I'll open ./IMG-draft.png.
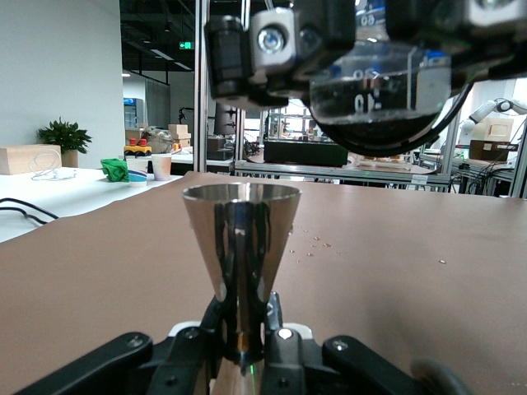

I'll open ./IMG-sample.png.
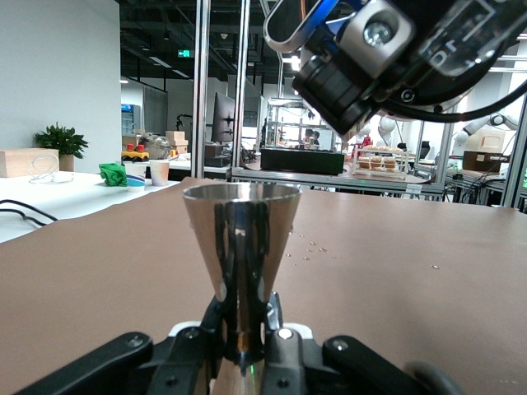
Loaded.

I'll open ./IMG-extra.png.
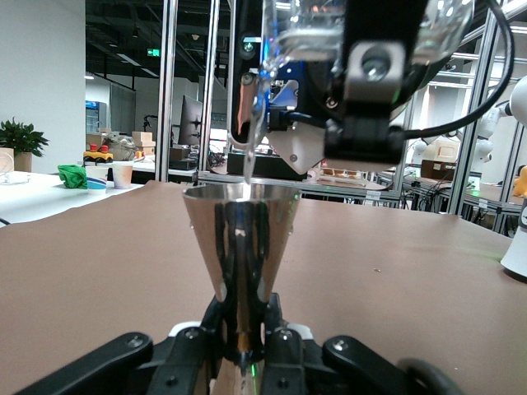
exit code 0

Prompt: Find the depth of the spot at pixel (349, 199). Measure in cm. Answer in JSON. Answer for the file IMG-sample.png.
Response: {"result_cm": 108.1}

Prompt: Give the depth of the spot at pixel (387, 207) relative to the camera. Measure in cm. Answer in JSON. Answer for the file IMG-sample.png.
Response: {"result_cm": 98.0}

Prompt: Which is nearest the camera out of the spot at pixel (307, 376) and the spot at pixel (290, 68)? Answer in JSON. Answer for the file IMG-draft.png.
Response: {"result": "spot at pixel (307, 376)"}

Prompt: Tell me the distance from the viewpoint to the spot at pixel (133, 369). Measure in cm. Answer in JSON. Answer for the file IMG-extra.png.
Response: {"result_cm": 10.4}

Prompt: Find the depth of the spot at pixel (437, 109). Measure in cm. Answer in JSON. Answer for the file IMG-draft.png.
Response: {"result_cm": 15.0}

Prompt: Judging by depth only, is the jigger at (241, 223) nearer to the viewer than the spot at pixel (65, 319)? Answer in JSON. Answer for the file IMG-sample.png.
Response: {"result": true}

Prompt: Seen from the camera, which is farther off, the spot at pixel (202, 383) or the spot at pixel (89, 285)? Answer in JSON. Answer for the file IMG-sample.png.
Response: {"result": "spot at pixel (89, 285)"}

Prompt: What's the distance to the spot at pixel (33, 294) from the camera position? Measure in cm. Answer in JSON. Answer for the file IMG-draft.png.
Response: {"result_cm": 34.7}

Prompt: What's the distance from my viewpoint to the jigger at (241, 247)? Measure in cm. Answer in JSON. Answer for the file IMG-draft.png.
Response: {"result_cm": 9.9}

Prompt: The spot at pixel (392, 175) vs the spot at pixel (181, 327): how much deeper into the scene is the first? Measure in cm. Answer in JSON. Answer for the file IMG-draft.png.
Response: {"result_cm": 165.5}

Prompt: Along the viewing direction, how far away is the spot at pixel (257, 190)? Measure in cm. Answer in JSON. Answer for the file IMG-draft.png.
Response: {"result_cm": 12.6}

